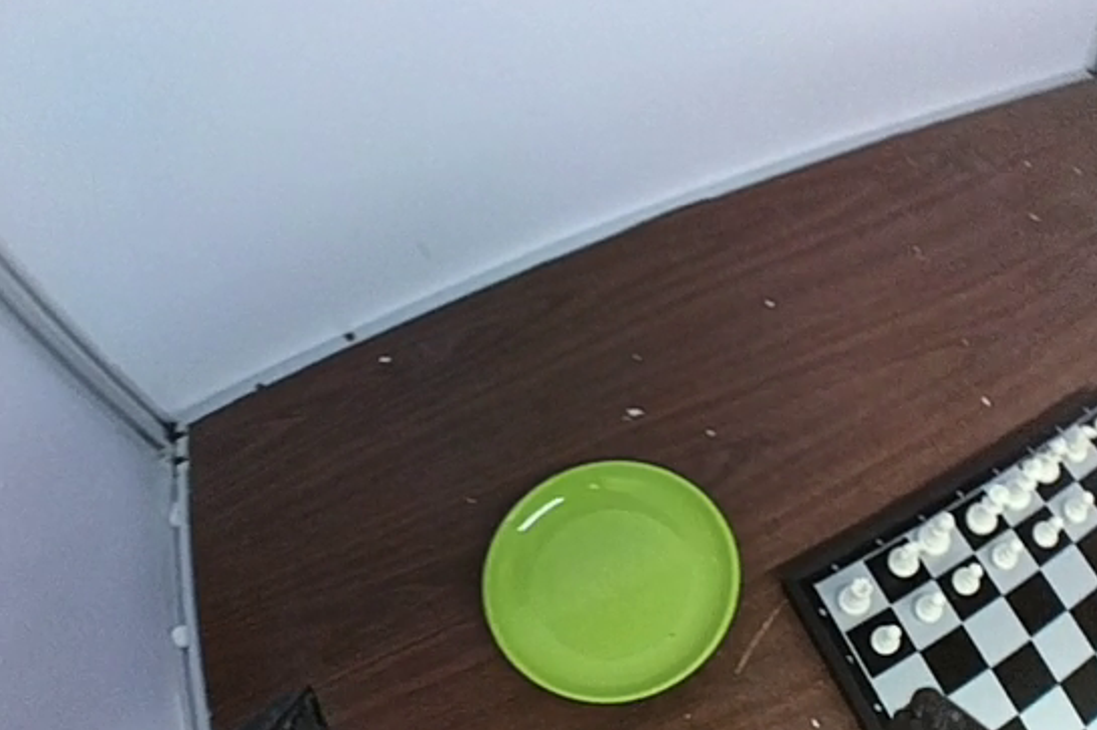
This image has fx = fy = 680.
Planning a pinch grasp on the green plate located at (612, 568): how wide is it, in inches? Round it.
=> around 6 inches
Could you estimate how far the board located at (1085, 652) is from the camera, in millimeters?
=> around 304 millimeters
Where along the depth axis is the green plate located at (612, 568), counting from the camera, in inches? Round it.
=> around 16 inches
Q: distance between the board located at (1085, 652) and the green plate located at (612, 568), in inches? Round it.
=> around 12 inches
